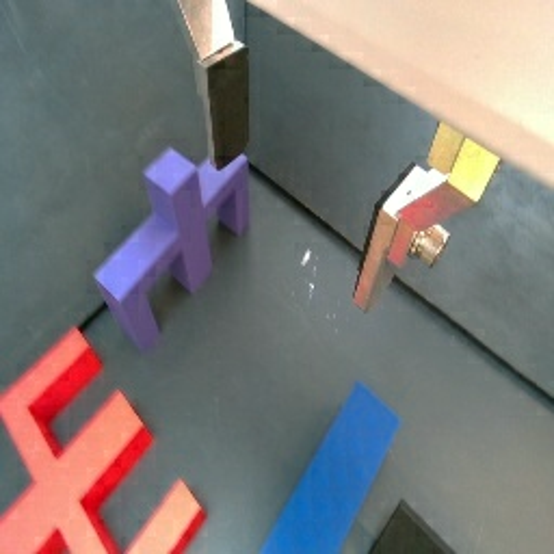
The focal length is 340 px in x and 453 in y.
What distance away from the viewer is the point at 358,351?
306 mm

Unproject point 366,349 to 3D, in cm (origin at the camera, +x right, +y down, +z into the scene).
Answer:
(8.7, 4.8, 30.8)

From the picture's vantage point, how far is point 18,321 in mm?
279

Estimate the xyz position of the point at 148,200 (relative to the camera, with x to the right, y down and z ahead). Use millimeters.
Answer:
(-126, -61, 348)

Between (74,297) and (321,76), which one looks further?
(321,76)

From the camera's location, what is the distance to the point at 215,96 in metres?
0.13

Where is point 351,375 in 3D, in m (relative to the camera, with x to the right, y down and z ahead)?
(0.071, 0.063, 0.296)

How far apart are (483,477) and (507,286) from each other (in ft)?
0.40

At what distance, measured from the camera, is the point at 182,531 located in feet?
0.70

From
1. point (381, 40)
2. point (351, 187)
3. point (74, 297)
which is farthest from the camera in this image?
point (351, 187)

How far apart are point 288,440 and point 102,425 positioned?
5.51 inches

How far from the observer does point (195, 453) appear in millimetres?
265

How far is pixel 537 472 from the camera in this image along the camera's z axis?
0.26 m

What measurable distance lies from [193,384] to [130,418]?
0.190ft

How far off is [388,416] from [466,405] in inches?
3.63

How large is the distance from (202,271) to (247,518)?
0.556ft

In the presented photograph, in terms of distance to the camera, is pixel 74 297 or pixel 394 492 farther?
pixel 74 297

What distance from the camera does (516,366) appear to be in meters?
0.29

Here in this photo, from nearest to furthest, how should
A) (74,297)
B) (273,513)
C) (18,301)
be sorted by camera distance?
(273,513)
(18,301)
(74,297)

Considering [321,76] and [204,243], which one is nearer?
[204,243]

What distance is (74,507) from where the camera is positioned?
0.22 metres

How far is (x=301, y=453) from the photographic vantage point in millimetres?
266

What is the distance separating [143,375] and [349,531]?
7.47 inches
